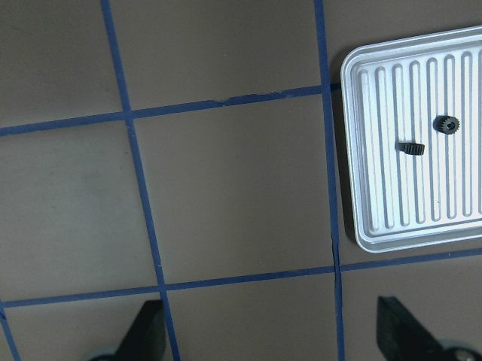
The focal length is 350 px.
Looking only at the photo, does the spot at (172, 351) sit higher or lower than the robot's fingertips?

Lower.

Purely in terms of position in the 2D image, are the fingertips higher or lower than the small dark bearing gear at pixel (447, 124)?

Lower.

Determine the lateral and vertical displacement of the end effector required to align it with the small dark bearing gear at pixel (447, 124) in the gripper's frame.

23.3 centimetres right, 9.6 centimetres up.

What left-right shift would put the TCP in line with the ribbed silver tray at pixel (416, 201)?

21.0 centimetres right.

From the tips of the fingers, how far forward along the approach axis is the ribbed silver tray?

29.2 centimetres.

